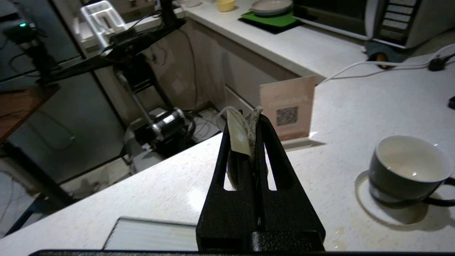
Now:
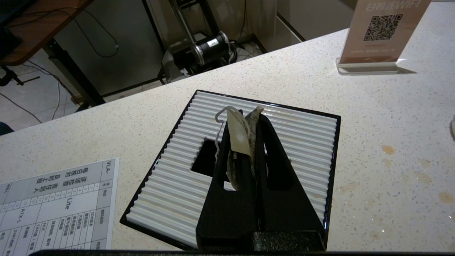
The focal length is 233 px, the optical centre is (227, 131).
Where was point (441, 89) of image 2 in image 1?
[345, 156]
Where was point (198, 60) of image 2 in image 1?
[157, 136]
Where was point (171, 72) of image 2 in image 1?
[133, 149]
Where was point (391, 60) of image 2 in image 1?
[304, 135]
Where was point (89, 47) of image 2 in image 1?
[47, 135]
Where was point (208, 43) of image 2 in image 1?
[164, 120]
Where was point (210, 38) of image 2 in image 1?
[166, 115]
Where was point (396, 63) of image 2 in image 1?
[309, 137]
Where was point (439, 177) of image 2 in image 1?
[353, 243]
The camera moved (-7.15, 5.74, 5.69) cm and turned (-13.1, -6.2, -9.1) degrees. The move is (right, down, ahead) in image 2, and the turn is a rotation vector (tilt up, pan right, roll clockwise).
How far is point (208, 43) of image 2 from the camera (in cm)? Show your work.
In image 1: (164, 120)
Lens distortion: small
Without the rotation = (164, 120) rotated by (13.1, 6.2, 9.1) degrees = (195, 58)
Disparity in y = 58 - 43 = 15 px
Pixels from centre = 58 - 131 = -73 px
Depth = (focal length * move down - pixels from centre * move ahead) / disparity = (233 * 5.74 - (-73) * 5.69) / 15 = (1337.42 - (-415.37)) / 15 = 1752.79 / 15 = 116.9 cm
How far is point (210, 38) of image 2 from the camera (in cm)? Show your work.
In image 1: (166, 115)
Lens distortion: small
Without the rotation = (166, 115) rotated by (13.1, 6.2, 9.1) degrees = (198, 53)
Disparity in y = 53 - 38 = 15 px
Pixels from centre = 53 - 131 = -78 px
Depth = (focal length * move down - pixels from centre * move ahead) / disparity = (233 * 5.74 - (-78) * 5.69) / 15 = (1337.42 - (-443.82)) / 15 = 1781.24 / 15 = 118.7 cm
